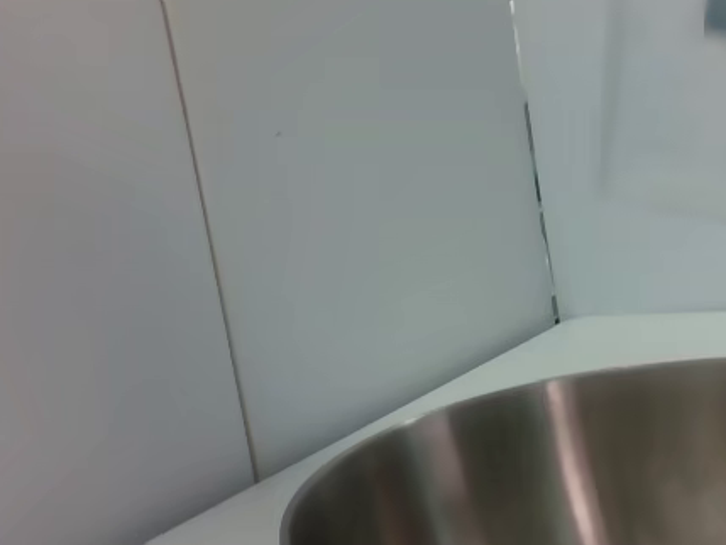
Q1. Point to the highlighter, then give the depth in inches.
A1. I can't tell, because I don't see any highlighter.

